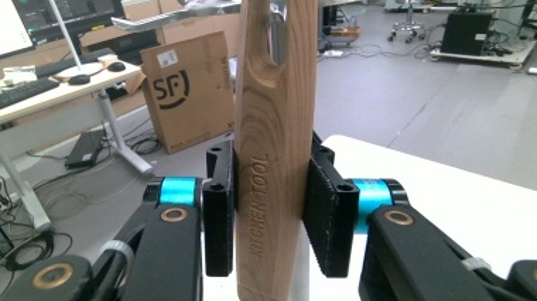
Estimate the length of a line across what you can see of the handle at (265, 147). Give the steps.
True size ≈ 2.3 cm
Edges: (235, 147), (310, 149)
Apparent size = √((310 - 235)² + (149 - 147)²) = 75 px
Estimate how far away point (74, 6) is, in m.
1.500
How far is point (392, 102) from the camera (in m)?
2.273
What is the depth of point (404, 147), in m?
1.796
